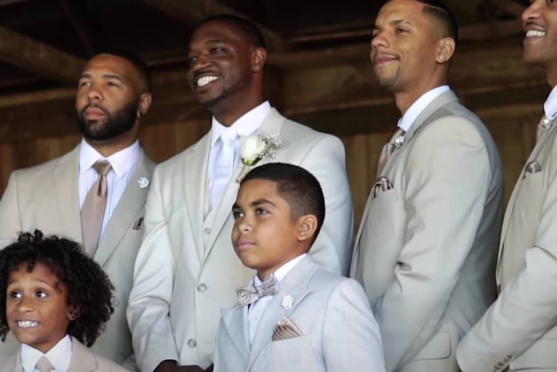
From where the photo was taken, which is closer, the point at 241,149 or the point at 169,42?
the point at 241,149

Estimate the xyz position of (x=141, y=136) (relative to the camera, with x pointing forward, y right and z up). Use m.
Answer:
(6.90, -0.79, 0.28)

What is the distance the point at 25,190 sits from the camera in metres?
4.35

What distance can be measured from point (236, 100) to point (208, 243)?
577 mm

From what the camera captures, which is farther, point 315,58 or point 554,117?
point 315,58

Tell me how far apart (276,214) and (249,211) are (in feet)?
0.24

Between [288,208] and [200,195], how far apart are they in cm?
73

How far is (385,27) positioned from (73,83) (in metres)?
3.12

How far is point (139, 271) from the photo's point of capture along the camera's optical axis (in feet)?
13.0

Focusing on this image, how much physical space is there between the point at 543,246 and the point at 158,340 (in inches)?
51.4

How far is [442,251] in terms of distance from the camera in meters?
3.33

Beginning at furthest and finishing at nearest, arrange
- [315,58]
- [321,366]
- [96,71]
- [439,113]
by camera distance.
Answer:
[315,58], [96,71], [439,113], [321,366]

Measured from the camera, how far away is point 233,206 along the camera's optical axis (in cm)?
332

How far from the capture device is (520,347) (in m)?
3.08

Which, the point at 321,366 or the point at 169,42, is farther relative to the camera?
the point at 169,42

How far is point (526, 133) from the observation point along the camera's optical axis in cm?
599

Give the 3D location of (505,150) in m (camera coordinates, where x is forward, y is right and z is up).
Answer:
(6.07, 1.15, 0.18)

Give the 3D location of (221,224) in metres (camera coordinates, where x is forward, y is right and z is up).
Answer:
(3.82, -0.18, -0.12)

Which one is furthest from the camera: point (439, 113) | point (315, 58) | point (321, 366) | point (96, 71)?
point (315, 58)

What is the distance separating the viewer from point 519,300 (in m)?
3.04

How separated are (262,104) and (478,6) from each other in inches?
82.1

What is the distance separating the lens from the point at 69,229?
4.23 m

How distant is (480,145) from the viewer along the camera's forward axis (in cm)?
349
